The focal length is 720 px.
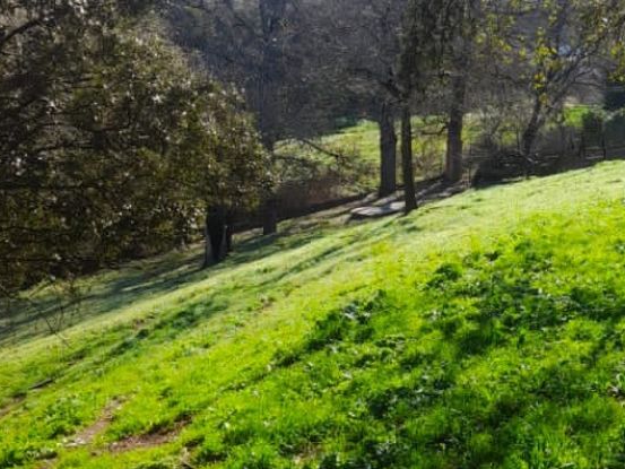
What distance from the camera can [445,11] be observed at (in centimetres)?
1333

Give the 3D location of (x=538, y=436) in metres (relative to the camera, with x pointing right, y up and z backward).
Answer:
(2.36, -2.12, -7.37)

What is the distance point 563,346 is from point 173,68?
45.0 ft

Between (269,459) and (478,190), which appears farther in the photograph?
(478,190)

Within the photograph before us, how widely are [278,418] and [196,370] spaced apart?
15.4 feet

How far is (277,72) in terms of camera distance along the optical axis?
50419 mm

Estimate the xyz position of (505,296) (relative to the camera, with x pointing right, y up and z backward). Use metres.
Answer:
(3.31, -1.07, -12.13)

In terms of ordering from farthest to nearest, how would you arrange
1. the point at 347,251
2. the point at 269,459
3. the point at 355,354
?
1. the point at 347,251
2. the point at 355,354
3. the point at 269,459

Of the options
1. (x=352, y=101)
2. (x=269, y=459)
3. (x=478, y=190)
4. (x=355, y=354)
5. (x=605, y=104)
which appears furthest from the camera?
(x=605, y=104)

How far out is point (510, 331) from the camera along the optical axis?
10625 millimetres

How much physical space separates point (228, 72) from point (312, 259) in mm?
22944

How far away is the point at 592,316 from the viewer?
33.7 feet

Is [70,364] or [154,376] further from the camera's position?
[70,364]

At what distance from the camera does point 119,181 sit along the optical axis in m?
16.1

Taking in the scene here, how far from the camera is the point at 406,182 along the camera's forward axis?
35.5 meters

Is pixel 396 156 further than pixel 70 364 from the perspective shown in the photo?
Yes

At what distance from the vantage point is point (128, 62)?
16.8 meters

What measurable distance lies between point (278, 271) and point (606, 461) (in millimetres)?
20915

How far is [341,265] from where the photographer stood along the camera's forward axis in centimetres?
2277

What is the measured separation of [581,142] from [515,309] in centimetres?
3886

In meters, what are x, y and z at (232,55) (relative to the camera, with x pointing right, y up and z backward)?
(-5.49, 12.40, -51.14)

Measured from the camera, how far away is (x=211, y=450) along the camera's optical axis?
967 cm

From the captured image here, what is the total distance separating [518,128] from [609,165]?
17.3 m
